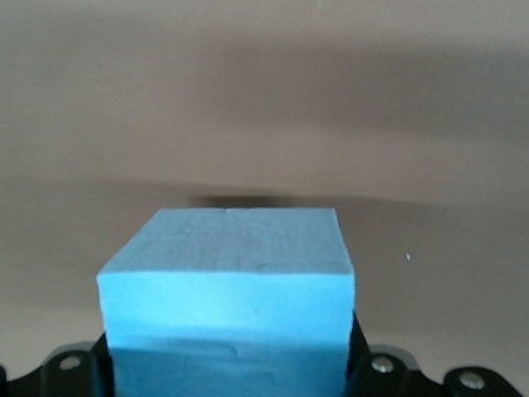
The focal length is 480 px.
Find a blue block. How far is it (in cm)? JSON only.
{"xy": [227, 303], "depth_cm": 12.5}
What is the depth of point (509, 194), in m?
0.192
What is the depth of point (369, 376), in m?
0.109
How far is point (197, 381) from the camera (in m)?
0.130
